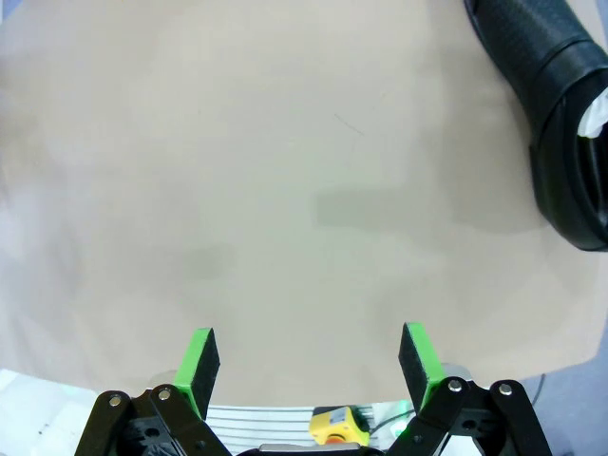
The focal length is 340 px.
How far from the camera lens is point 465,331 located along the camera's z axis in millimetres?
302

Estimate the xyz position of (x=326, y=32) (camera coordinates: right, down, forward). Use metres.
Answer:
(0.018, -0.157, 0.238)

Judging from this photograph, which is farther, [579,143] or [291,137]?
[291,137]

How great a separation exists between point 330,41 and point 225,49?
0.287 ft

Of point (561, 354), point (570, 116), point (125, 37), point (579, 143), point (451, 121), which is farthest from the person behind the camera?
point (561, 354)

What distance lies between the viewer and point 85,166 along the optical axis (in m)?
0.320

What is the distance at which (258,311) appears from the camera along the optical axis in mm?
336

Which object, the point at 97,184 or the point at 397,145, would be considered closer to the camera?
the point at 397,145

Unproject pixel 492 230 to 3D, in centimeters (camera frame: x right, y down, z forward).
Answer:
(16.2, -0.3, 26.5)

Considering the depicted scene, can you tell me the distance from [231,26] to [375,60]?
0.403ft

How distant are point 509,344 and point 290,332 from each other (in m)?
0.229

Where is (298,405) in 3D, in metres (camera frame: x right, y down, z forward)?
(-0.005, 0.203, 0.376)

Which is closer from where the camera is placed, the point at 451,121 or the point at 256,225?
the point at 451,121

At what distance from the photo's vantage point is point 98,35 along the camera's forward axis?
0.267m

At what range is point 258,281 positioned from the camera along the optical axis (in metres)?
0.324

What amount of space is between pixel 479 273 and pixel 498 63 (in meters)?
0.179

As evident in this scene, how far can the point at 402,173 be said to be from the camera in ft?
0.870

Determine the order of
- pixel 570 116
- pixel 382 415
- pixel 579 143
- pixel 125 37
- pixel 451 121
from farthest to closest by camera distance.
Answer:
1. pixel 382 415
2. pixel 125 37
3. pixel 451 121
4. pixel 579 143
5. pixel 570 116

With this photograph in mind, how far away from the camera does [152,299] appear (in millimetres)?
361

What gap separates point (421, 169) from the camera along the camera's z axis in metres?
0.261

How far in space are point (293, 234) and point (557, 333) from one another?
0.296m

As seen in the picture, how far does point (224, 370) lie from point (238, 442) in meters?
0.386

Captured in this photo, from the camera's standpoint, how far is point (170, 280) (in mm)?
346
